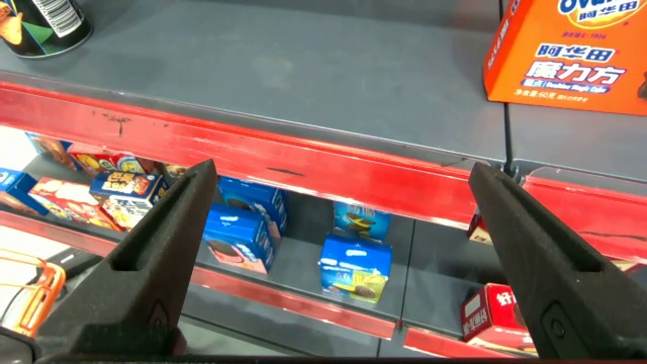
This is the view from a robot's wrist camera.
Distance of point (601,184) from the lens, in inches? approximately 7.3 in
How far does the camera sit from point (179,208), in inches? approximately 3.6 in
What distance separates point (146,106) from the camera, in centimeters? approximately 25.1 cm
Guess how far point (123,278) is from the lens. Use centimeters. approximately 7.1 cm
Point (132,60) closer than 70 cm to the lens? yes
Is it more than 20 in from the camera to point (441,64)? no
